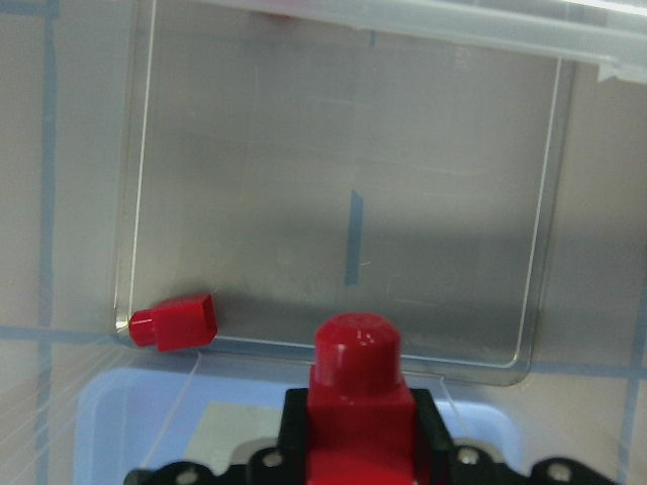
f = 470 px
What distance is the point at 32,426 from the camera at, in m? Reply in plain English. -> Relative to the camera, the point at 32,426 sits at a depth of 0.37 m.
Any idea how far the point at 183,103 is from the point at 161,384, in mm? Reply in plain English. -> The Euclidean distance from the point at 183,103 to the point at 161,384 measures 208 mm.
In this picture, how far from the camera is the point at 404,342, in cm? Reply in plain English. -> Looking through the camera, the point at 404,342 is about 37 cm away.
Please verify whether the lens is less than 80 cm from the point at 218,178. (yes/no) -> Yes.
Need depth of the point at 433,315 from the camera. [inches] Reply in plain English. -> The point at 433,315 lies at roughly 15 in from the camera.
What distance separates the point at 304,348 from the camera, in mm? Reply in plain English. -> The distance between the lens and the point at 304,348 is 367 mm.
